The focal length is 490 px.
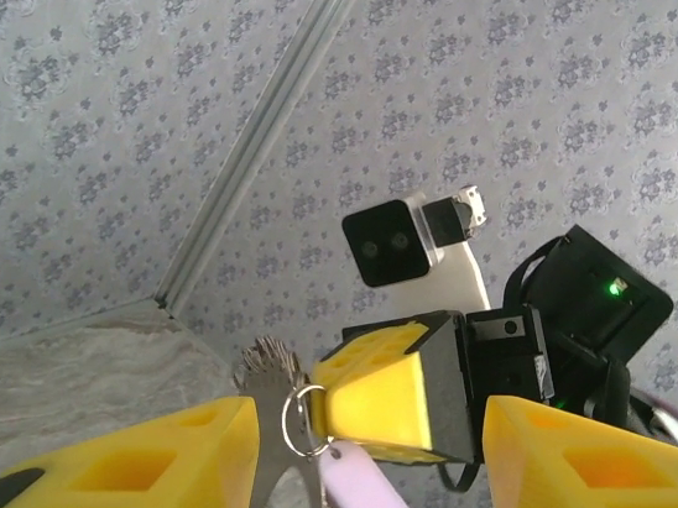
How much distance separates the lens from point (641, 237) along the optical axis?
2.055 ft

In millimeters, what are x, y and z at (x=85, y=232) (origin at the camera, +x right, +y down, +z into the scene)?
(-341, -29, 669)

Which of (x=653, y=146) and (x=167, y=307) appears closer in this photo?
(x=653, y=146)

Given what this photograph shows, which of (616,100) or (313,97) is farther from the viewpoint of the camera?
(313,97)

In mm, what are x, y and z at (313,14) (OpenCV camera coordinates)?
(-39, -370, 738)

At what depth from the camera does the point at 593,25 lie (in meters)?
0.612

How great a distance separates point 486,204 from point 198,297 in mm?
554

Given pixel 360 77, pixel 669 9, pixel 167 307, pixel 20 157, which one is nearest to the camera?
pixel 20 157

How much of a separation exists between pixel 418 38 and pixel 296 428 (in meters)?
0.674

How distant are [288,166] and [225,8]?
0.904 ft

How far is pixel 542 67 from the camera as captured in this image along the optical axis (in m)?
0.644

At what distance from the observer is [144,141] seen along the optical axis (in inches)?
25.34

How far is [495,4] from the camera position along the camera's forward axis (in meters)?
0.657

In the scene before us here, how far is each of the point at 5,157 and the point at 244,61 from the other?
331 mm

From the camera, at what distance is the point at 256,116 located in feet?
2.617

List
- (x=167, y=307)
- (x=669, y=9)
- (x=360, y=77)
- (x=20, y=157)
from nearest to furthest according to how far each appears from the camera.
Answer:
1. (x=20, y=157)
2. (x=669, y=9)
3. (x=360, y=77)
4. (x=167, y=307)

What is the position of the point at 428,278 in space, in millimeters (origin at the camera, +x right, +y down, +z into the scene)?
(47, 13, 251)

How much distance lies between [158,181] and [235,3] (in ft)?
0.893

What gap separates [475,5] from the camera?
0.667 m

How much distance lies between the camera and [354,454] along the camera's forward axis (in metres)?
0.188

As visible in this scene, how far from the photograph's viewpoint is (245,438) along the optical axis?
0.089 metres

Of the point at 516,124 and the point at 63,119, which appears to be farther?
the point at 516,124
